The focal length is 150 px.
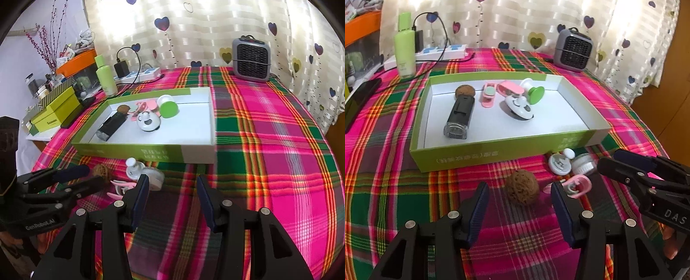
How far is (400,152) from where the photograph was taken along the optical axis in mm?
139

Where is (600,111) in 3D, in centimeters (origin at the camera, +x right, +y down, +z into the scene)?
(17.6, -6.2, 28.5)

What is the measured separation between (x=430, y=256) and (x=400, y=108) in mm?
215

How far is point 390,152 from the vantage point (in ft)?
0.445

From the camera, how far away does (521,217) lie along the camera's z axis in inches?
4.81

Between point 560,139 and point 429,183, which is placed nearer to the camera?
point 429,183

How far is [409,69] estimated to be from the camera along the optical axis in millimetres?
242

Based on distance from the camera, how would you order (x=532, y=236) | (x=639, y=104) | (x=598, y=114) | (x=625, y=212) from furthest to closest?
1. (x=639, y=104)
2. (x=598, y=114)
3. (x=625, y=212)
4. (x=532, y=236)

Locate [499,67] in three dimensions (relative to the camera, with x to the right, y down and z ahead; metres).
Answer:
(-0.044, -0.171, 0.332)

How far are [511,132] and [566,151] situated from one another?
0.247 ft

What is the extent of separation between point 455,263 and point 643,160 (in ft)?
0.641

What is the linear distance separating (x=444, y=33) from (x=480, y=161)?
1.733 feet

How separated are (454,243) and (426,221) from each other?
0.073 metres

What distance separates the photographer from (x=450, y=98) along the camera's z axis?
0.708ft

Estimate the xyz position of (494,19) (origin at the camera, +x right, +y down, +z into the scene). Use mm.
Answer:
(-80, -414, 397)

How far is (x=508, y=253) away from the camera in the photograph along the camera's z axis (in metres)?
0.098

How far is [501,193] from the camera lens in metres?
0.135

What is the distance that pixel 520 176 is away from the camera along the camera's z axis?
123 mm

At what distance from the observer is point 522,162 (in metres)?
0.163

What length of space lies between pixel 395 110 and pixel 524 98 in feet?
0.667

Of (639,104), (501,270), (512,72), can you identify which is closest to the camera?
(501,270)

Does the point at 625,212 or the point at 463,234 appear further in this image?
the point at 625,212

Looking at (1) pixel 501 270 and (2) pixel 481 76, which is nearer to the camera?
(1) pixel 501 270
